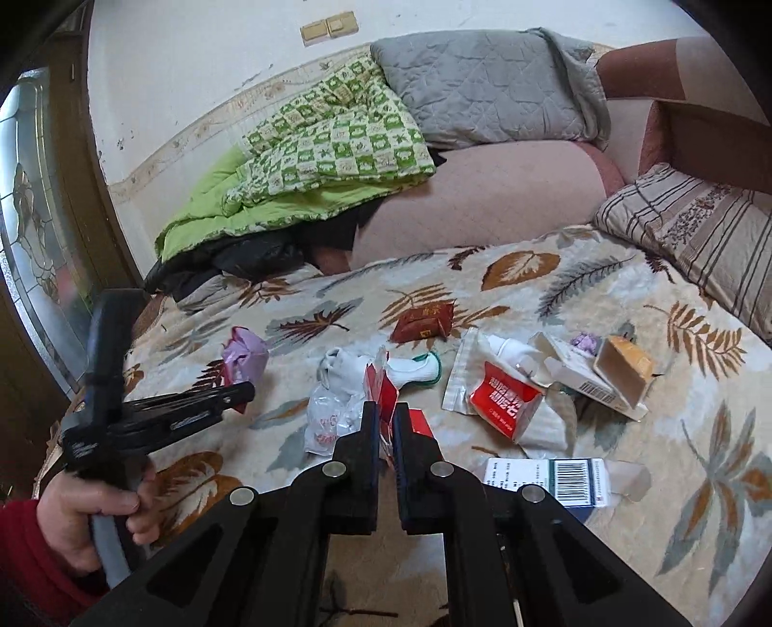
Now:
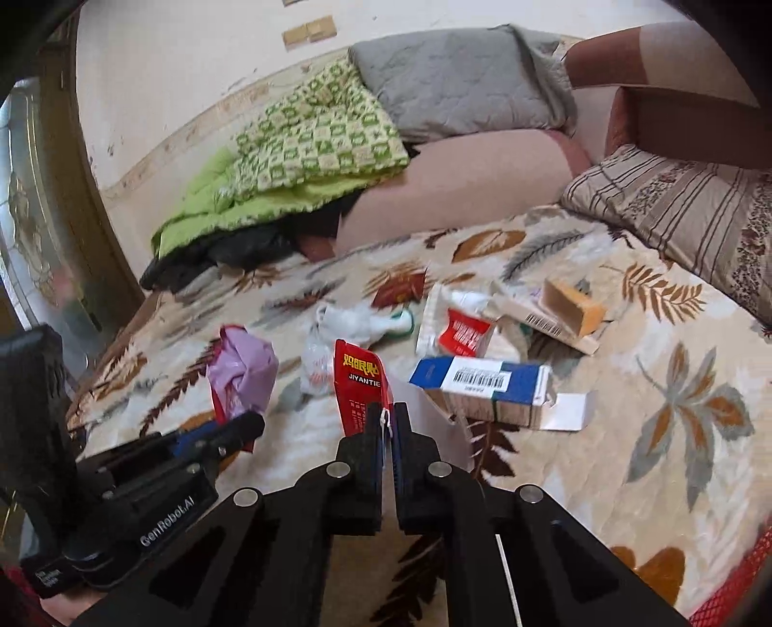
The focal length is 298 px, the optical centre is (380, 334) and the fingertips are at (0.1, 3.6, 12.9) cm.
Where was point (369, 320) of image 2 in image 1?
[389, 364]
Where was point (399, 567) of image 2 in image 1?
out of view
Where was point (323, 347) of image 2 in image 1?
[333, 400]
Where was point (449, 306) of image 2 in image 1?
[486, 359]
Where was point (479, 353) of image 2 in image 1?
[521, 423]
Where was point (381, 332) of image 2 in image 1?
[403, 382]
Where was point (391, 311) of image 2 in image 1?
[412, 349]
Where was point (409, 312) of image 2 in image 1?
[435, 354]
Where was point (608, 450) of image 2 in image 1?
[646, 538]
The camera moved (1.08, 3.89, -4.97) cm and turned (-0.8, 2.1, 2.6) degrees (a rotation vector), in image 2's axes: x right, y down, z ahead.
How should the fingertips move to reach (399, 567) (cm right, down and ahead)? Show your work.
Match in image 1: out of view, so can't triangulate
Depth by eye: about 13.6 cm
Right of the camera: about 1.1 cm
Down from the camera: about 13.8 cm
From the fingertips = (right, down, depth) - fingertips = (1.1, 13.8, 13.6) - (0.1, 3.6, 12.9) = (1.0, 10.2, 0.7) cm
If I closed now, would that point be between the fingertips? no
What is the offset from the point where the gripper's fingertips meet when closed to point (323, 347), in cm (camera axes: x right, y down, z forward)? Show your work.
Match in image 1: (333, 400)
Lens distortion: small
Corrected for the turn = (333, 400) rotated by (0.8, -2.1, -2.6) degrees = (325, 398)
Disparity in y = 398 - 347 = 51 px
Pixels from centre = 398 - 334 = 64 px
Depth = (focal length * move down - pixels from centre * move ahead) / disparity = (298 * 3.89 - 64 * (-4.97)) / 51 = (1159.22 - (-318.08)) / 51 = 1477.3 / 51 = 29.0 cm
Right of the camera = (x - centre x) * depth / focal length = (323 - 380) * 29.0 / 298 = -5.5 cm
Down from the camera = (y - centre y) * depth / focal length = (347 - 334) * 29.0 / 298 = 1.3 cm
From the fingertips = (right, down, depth) - fingertips = (-5.5, 1.3, 29.0) - (0.1, 3.6, 12.9) = (-5.6, -2.3, 16.1) cm
If I closed now, would that point be between the fingertips? no
